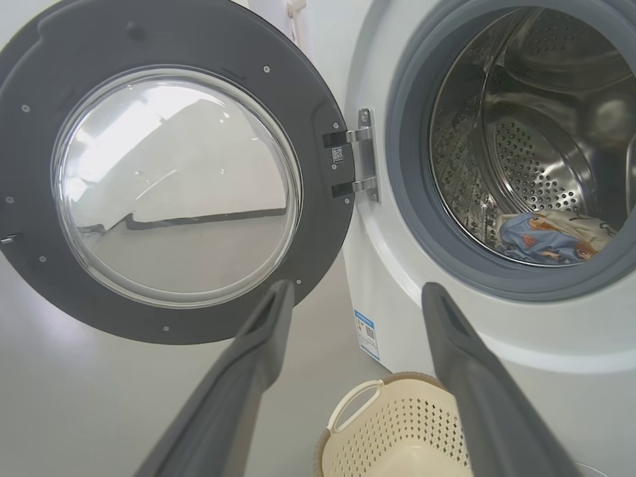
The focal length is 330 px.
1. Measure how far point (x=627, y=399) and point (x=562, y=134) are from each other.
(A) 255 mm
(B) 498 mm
(B)
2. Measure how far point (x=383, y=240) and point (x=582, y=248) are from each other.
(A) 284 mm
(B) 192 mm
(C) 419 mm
(A)
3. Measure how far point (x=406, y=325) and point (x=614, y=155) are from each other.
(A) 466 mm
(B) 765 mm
(A)
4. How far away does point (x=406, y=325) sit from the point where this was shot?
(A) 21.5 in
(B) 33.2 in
(A)
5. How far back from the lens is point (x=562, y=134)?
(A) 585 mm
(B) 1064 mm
(A)
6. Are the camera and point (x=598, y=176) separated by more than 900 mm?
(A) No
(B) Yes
(A)
